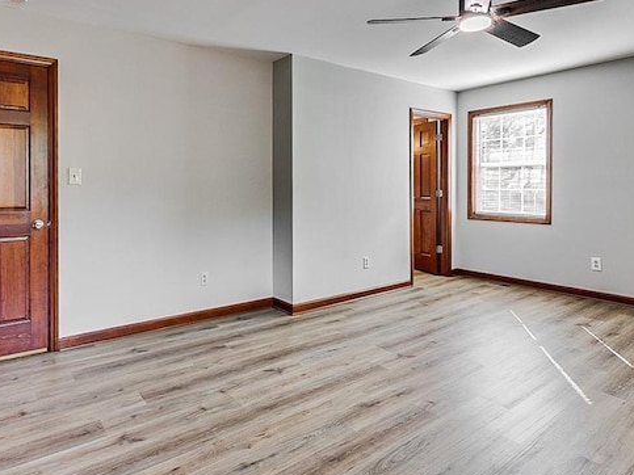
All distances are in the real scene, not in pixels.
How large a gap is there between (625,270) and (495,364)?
2519 mm

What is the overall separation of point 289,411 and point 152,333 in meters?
1.76

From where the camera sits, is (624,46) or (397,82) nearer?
(624,46)

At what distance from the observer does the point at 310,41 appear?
3.77m

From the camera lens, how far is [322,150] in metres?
4.47

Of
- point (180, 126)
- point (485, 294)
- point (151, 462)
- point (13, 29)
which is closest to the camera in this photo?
point (151, 462)

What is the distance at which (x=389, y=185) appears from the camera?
524cm

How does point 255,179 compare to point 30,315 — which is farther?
point 255,179

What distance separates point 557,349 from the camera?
11.1ft

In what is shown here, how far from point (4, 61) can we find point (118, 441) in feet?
8.71

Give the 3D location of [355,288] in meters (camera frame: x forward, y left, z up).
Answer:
(4.89, -0.41, -0.55)

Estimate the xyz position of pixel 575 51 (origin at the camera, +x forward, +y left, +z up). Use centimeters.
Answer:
(424, -241, 173)

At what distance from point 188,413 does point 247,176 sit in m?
2.45

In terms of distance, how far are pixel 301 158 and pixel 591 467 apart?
3.21 m

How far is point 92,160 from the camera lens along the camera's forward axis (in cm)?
337

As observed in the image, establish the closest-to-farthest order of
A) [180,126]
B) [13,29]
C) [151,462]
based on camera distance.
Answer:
[151,462] < [13,29] < [180,126]

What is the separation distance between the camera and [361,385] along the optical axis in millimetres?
2742

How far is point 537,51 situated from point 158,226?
12.5 ft

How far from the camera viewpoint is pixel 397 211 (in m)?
5.36

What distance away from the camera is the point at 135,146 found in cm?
358

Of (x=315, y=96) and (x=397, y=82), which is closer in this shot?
(x=315, y=96)

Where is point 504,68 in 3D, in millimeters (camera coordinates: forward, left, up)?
(4821, -1997, 1800)

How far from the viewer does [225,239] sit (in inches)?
164
